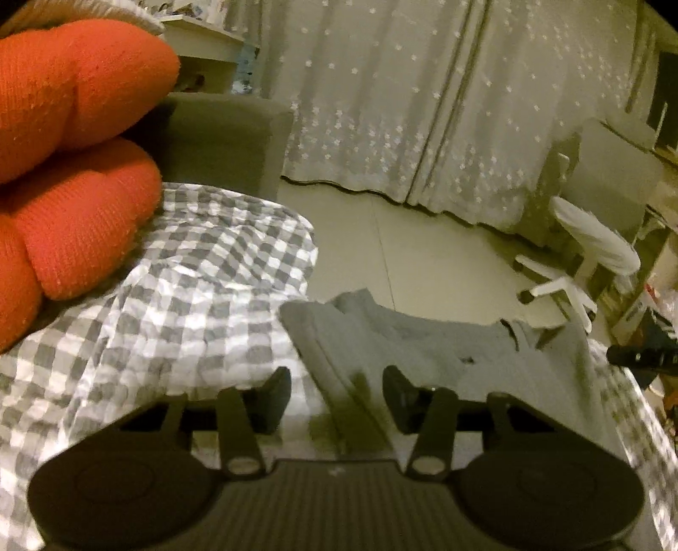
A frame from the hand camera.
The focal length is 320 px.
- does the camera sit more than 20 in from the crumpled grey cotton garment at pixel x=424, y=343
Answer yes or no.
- No.
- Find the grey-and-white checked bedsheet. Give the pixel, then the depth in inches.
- x=190, y=297, 9.3 in
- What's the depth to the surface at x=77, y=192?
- 6.8 in.
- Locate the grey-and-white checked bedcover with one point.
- x=190, y=276
